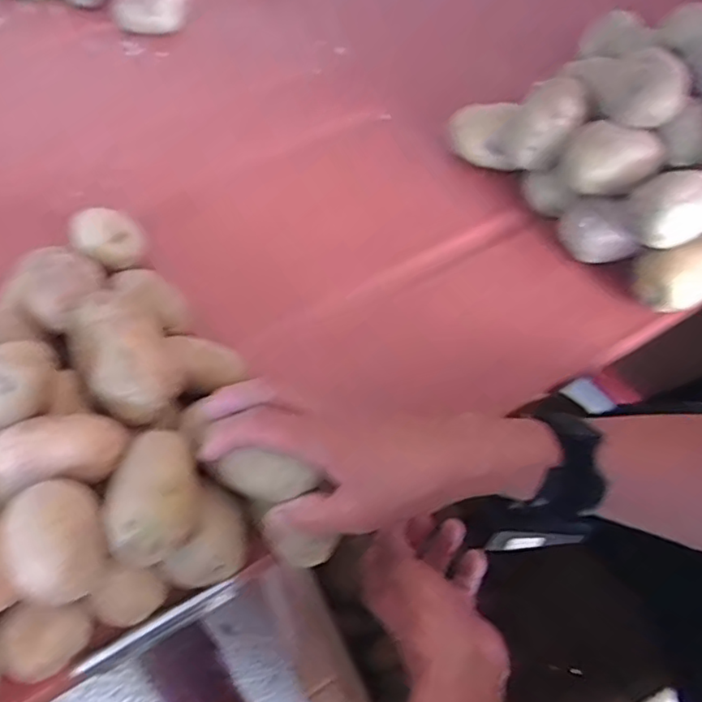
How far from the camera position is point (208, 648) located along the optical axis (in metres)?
0.710

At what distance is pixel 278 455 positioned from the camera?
0.351m

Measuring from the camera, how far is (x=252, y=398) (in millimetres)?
380

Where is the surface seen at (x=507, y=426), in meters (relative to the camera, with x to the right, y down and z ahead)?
(0.092, 0.045, 0.366)

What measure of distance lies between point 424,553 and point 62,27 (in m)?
0.677

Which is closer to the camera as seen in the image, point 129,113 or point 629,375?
point 129,113

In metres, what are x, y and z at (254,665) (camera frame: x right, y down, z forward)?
(-0.119, 0.386, 0.738)

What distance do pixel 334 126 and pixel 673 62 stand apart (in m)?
0.286

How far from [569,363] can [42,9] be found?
27.60 inches

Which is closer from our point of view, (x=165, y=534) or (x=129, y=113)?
(x=165, y=534)

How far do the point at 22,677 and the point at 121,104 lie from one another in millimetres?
557

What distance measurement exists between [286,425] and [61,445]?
0.446ft

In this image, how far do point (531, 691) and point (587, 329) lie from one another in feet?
1.546

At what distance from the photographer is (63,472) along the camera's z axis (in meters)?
0.354

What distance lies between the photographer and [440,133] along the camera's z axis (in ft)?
2.064

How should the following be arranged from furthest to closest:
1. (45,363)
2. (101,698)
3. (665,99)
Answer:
(101,698), (665,99), (45,363)

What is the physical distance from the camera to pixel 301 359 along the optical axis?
716mm

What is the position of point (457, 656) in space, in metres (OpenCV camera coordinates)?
(0.057, 0.164, 0.326)

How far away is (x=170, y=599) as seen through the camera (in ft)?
1.239

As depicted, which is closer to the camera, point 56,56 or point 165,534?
point 165,534

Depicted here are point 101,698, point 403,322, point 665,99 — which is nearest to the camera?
point 665,99

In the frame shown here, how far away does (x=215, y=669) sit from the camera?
68.5 cm

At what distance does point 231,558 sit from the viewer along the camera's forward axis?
36.8 cm
